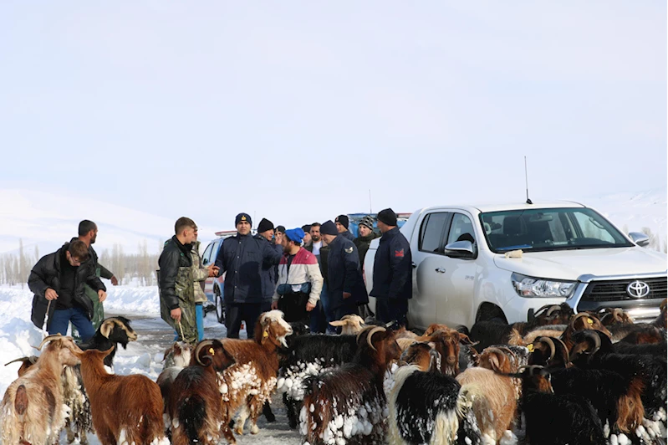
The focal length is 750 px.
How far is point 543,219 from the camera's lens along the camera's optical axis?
995 centimetres

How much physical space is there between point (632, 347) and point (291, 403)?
3.45 m

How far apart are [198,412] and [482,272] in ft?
14.3

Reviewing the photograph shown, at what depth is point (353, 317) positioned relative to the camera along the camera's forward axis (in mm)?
8898

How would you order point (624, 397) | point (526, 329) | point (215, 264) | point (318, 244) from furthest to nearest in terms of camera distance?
point (318, 244), point (215, 264), point (526, 329), point (624, 397)

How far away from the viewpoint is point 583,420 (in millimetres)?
5105

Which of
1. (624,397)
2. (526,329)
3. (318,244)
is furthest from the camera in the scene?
(318,244)

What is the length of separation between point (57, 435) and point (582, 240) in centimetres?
664

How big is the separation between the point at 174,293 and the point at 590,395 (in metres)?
5.18

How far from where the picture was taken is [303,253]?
10.5 meters

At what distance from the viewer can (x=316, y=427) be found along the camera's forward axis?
19.9ft

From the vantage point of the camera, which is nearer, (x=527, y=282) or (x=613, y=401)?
(x=613, y=401)

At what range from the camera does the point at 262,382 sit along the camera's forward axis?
7.64m

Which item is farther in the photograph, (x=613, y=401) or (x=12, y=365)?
(x=12, y=365)

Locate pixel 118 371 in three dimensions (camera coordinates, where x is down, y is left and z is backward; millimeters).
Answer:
(2159, 3121, -10836)

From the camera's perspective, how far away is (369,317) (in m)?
12.2

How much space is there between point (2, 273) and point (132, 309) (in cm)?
3524

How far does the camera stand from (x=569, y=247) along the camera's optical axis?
9422 mm

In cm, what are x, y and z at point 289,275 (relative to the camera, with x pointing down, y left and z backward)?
(75, 62, -1052)

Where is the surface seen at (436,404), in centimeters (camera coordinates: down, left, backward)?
(133, -75, -548)

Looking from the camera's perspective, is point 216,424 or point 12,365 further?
point 12,365

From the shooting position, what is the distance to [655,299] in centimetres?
832

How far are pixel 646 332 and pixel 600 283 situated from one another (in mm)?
1402
